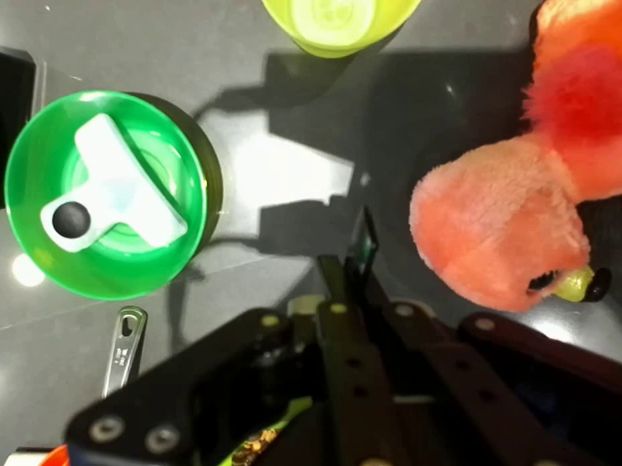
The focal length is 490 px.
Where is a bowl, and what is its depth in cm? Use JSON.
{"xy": [116, 271], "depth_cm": 31.8}
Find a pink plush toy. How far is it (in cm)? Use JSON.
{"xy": [501, 242], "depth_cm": 23.5}
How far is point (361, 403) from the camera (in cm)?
8.6
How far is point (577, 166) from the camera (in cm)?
24.2
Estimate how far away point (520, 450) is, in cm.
7.3
